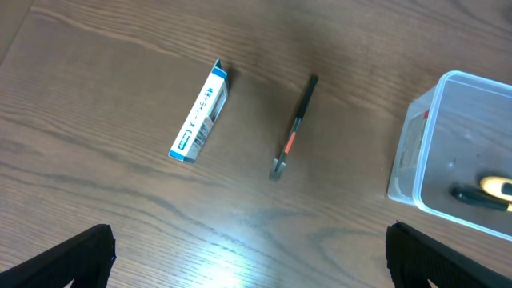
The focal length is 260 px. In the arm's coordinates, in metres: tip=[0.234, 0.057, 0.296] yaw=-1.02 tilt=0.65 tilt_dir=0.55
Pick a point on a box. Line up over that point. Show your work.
Box: at (206, 108)
Spot straight below the gripper: (256, 204)
Error right in the picture ≈ -0.067 m
Error up in the picture ≈ 0.127 m
Picture right, in the arm's axes = (cos(yaw), sin(yaw)) = (cos(-1.02), sin(-1.02)) = (0.523, -0.852)
Picture up, in the arm's axes = (-sin(yaw), cos(yaw)) = (0.852, 0.523)
Move = error right × picture right + error up × picture up = -0.067 × (0.523, -0.852) + 0.127 × (0.852, 0.523) = (0.073, 0.124) m
New position = tip + move = (0.234, 0.057) + (0.073, 0.124) = (0.307, 0.181) m
Length of the move = √(0.073² + 0.124²) = 0.144 m
Lined up already (within 0.02 m)? 0.144 ≥ 0.02, so no
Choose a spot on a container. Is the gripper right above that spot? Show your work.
Container: at (454, 150)
Spot straight below the gripper: (256, 204)
Error right in the picture ≈ 0.311 m
Error up in the picture ≈ 0.086 m
Picture right, in the arm's axes = (cos(yaw), sin(yaw)) = (cos(-1.02), sin(-1.02)) = (0.523, -0.852)
Picture up, in the arm's axes = (-sin(yaw), cos(yaw)) = (0.852, 0.523)
Move = error right × picture right + error up × picture up = 0.311 × (0.523, -0.852) + 0.086 × (0.852, 0.523) = (0.236, -0.220) m
New position = tip + move = (0.234, 0.057) + (0.236, -0.220) = (0.470, -0.163) m
Length of the move = √(0.236² + (-0.220)²) = 0.323 m
Lined up (within 0.02 m)? 0.323 ≥ 0.02, so no
